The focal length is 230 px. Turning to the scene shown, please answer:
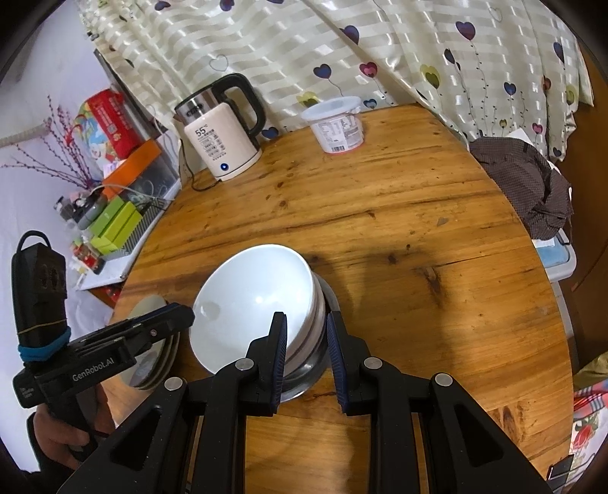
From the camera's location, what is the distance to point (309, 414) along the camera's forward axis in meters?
0.167

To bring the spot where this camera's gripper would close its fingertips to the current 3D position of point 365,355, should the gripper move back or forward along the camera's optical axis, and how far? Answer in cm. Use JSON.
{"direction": "back", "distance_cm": 4.5}

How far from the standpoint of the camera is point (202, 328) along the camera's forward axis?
17.3 cm

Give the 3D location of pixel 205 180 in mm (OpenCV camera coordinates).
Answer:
(-296, -232, 631)

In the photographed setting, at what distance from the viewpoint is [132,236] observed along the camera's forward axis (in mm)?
573

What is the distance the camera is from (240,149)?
1.661ft

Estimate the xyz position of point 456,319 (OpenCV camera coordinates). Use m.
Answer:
(0.133, 0.053, 0.166)

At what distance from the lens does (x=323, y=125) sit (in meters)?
0.360

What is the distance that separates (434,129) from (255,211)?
383 mm

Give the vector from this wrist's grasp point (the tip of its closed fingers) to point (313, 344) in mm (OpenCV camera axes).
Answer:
(6, 21, 19)

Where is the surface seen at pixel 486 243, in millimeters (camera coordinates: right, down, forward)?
(193, -15, 190)

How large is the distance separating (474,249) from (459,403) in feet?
0.659

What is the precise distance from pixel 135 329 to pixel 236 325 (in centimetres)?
8.3

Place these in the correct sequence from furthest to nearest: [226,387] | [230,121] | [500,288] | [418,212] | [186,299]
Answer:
[230,121] > [186,299] > [418,212] > [500,288] > [226,387]

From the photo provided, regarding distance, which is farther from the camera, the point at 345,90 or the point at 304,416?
the point at 345,90

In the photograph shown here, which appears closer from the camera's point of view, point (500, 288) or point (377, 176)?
point (500, 288)

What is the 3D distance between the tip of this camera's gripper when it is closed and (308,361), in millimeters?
42

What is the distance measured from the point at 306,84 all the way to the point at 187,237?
51.3cm

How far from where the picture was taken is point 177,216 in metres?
0.547

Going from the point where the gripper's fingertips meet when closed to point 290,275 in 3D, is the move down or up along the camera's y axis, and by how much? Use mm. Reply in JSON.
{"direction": "up", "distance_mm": 23}

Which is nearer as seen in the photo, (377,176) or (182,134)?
(377,176)

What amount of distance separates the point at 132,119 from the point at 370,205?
936mm

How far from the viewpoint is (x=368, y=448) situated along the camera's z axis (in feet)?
0.428

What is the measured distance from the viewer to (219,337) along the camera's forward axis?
17.0 cm

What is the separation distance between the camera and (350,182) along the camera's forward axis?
0.340m

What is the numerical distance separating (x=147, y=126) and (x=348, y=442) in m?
1.060

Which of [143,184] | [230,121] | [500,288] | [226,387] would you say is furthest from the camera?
[143,184]
